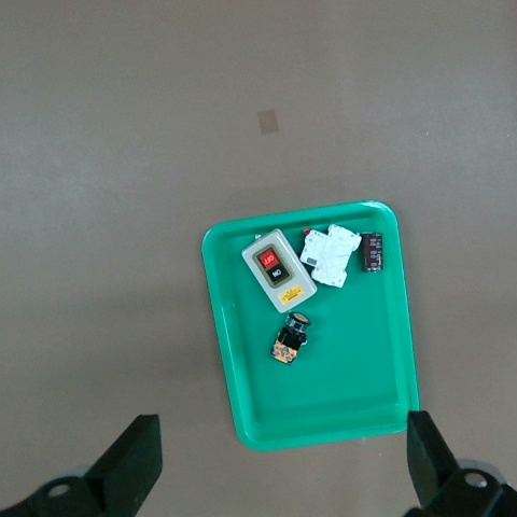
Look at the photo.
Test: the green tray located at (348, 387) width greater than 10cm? yes
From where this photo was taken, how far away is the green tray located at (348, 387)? The camera is 61.2cm from the green tray located at (348, 387).
